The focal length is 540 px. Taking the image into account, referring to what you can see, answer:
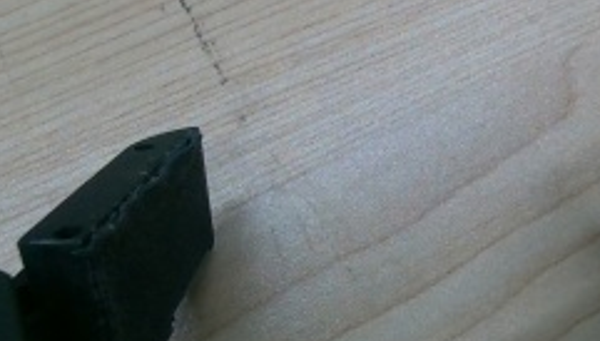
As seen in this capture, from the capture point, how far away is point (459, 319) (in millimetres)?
92

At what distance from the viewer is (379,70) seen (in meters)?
0.116

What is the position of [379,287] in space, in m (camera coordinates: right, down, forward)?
(0.015, 0.021, 0.097)

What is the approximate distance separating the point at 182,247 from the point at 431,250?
44 millimetres

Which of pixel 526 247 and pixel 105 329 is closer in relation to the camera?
pixel 105 329

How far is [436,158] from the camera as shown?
4.17 inches

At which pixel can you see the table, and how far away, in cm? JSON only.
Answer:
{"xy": [412, 26], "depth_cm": 12.0}

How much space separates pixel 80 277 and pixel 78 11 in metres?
0.086

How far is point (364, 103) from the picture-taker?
0.372ft

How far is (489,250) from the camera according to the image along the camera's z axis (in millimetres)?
97

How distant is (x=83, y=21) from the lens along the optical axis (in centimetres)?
13.0

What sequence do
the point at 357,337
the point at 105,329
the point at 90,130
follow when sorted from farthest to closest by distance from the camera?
the point at 90,130 → the point at 357,337 → the point at 105,329

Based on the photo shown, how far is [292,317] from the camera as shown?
0.316 feet

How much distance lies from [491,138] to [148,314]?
0.235ft

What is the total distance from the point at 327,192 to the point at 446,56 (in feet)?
0.135

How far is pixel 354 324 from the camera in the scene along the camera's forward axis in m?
0.094

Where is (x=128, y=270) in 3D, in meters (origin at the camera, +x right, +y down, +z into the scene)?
(-0.021, 0.013, 0.072)

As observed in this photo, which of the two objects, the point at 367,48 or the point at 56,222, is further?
the point at 367,48
